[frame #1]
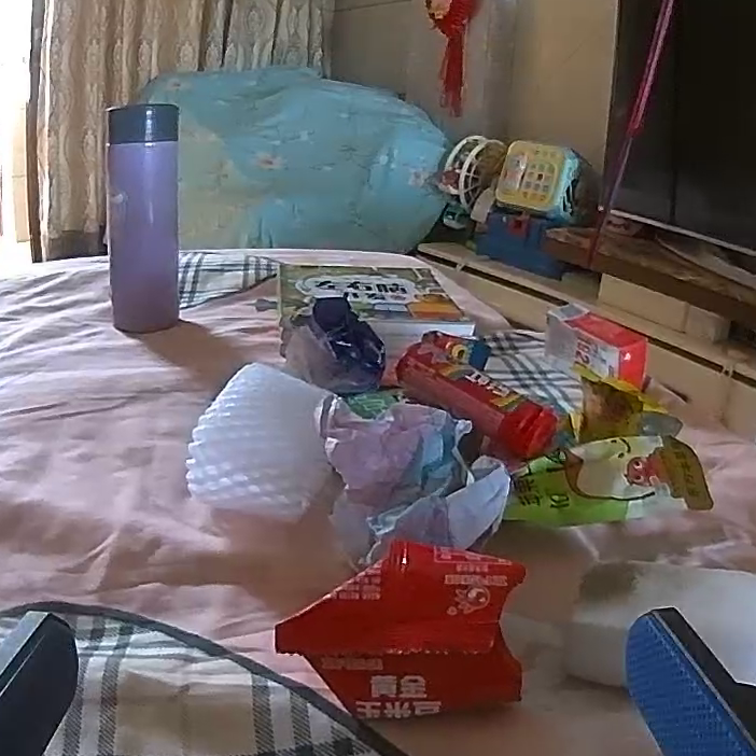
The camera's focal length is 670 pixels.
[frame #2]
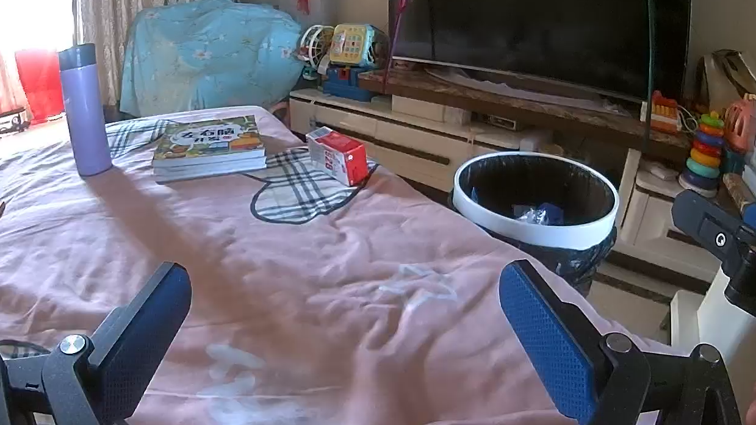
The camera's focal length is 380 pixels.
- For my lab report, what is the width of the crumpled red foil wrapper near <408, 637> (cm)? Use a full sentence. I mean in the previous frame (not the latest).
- The width across the crumpled red foil wrapper near <408, 637> works out to 7.6 cm.
